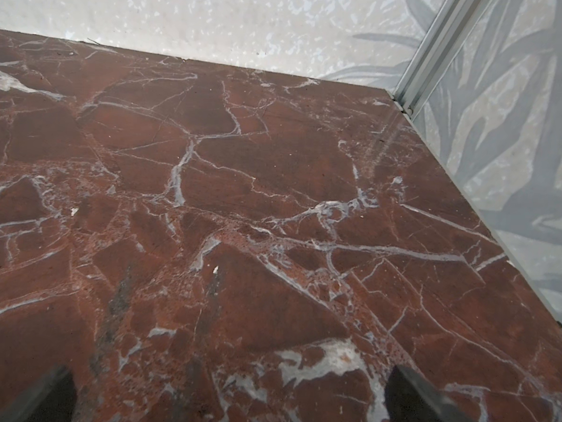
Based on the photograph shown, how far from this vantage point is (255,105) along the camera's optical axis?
1.127 feet

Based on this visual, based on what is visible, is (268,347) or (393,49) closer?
(268,347)

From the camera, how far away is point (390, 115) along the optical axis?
16.25 inches

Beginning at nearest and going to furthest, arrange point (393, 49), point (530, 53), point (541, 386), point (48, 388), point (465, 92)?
point (48, 388)
point (541, 386)
point (530, 53)
point (465, 92)
point (393, 49)

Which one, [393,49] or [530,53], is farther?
[393,49]

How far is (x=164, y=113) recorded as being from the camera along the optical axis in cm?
28.8

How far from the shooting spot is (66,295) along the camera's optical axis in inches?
6.33

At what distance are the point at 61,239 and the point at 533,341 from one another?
31.7 centimetres

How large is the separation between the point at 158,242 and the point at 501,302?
24.7 centimetres

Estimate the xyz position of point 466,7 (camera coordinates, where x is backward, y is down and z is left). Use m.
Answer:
(-0.420, -0.230, -0.219)

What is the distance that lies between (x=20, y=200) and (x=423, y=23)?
0.50 meters

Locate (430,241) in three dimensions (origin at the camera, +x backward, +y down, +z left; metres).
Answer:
(-0.284, 0.022, -0.117)

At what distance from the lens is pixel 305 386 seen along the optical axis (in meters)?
0.18

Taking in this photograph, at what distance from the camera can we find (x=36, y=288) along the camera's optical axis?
0.519 ft

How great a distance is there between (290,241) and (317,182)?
0.07 meters

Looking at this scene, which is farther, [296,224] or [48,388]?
[296,224]

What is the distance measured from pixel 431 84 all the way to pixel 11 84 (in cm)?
50.6

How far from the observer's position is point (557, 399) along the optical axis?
225 mm

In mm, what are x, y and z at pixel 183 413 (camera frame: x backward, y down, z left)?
(-149, 90, 47)

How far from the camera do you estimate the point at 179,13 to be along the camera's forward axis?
0.37 m

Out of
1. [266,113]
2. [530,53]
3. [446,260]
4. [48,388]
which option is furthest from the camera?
[530,53]

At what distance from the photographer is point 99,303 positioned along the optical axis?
0.17 metres

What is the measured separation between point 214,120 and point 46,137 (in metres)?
0.15
